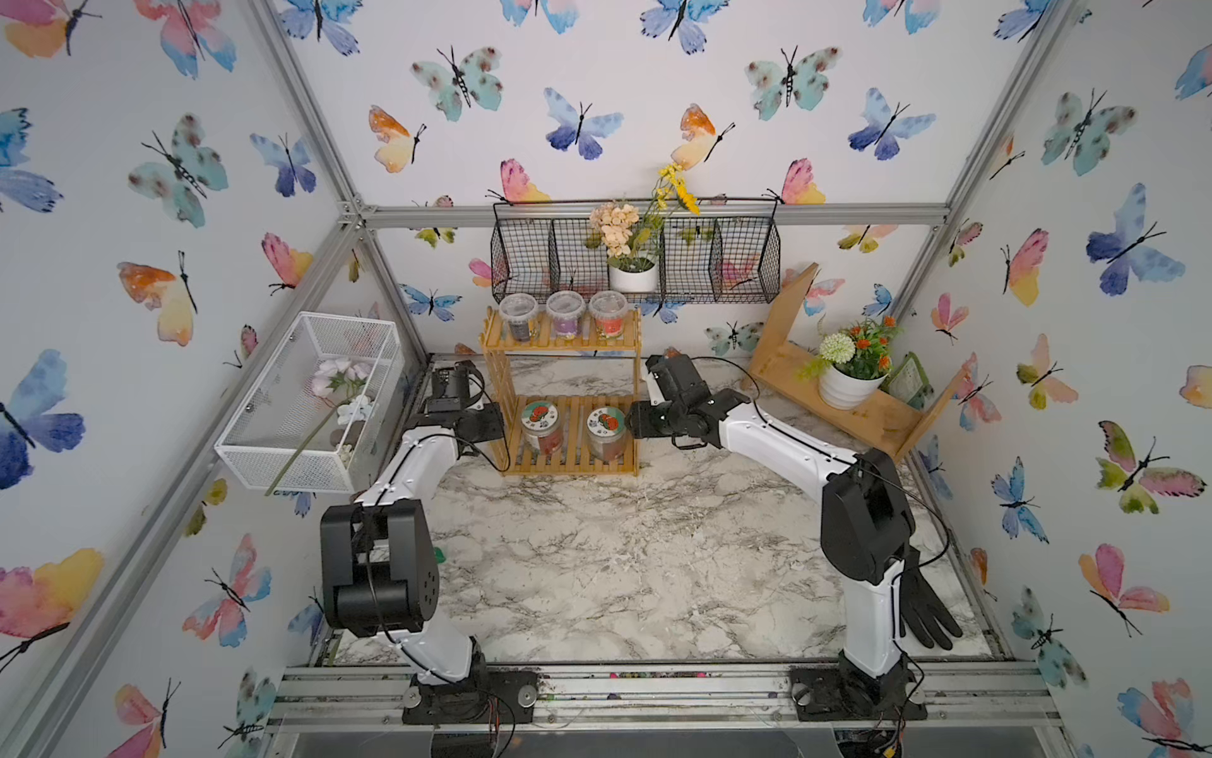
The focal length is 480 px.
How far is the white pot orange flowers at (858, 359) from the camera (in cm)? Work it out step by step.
Physical size ~ 14.0 cm
Edges: (833, 334), (883, 384)
Size in pixels = sqrt((883 - 833)**2 + (384 - 334)**2) = 71 px
Depth = focal length * physical size / size in pixels = 480 * 14.0 / 71 = 94.6 cm
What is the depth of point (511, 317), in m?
0.831
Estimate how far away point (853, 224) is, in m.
1.002
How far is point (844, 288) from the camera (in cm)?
111.0
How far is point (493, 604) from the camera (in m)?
0.846
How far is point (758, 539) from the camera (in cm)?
92.4
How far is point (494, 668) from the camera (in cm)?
78.0
